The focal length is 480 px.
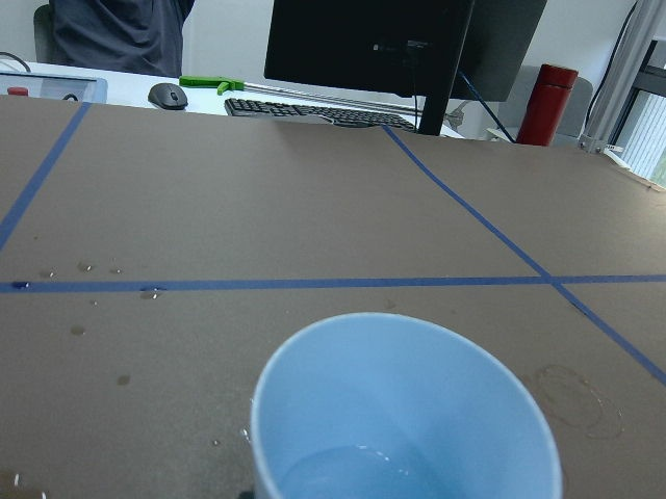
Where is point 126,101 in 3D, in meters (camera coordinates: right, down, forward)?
(-0.423, -0.300, 0.982)

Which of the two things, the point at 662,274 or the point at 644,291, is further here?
the point at 662,274

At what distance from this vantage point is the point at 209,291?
0.984 feet

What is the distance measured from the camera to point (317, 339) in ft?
0.56

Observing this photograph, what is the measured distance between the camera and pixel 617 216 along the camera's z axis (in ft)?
1.83

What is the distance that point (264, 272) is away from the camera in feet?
1.08

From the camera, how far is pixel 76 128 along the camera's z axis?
20.13 inches

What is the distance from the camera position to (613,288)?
0.40m

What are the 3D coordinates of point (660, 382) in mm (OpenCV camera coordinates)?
(203, 83, 297)

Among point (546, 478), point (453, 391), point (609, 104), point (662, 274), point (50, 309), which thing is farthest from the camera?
point (609, 104)

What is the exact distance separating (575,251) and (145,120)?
496mm

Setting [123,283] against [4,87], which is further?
[4,87]

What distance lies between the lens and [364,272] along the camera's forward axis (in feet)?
1.15

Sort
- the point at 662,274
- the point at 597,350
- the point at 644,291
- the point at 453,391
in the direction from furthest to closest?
the point at 662,274 > the point at 644,291 > the point at 597,350 > the point at 453,391

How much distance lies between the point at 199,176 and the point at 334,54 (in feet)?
1.35

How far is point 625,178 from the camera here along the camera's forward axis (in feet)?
2.35

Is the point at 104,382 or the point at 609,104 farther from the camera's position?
the point at 609,104

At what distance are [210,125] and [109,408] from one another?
44.9cm

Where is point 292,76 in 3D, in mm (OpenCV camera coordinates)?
(-64, -272, 761)

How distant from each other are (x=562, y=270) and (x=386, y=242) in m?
0.15

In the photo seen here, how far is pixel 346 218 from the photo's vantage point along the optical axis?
42.8 centimetres

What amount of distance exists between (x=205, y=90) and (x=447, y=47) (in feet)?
2.13

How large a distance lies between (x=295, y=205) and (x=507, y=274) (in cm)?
19.1
